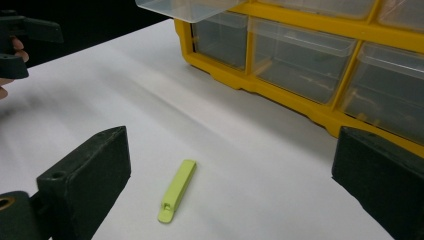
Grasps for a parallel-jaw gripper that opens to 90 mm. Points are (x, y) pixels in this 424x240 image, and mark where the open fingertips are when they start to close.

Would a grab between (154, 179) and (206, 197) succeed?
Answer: Yes

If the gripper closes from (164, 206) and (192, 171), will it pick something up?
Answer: No

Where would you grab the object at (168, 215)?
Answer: [[162, 183], [196, 193]]

